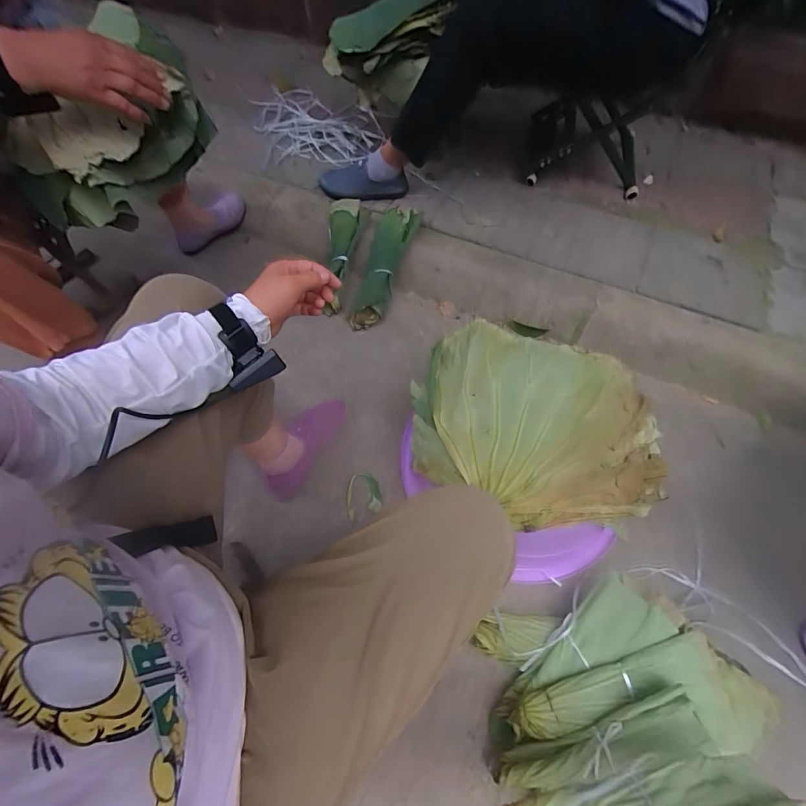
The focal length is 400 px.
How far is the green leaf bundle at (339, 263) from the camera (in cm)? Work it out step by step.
Edge pixels: (344, 199), (338, 312)
Actual span ≈ 32.7 cm
Span in the image = √((344 − 338)² + (312 − 199)²) = 113 px
Depth = focal length × actual span ÷ span in the image = 400 × 32.7 ÷ 113 = 115.8 cm
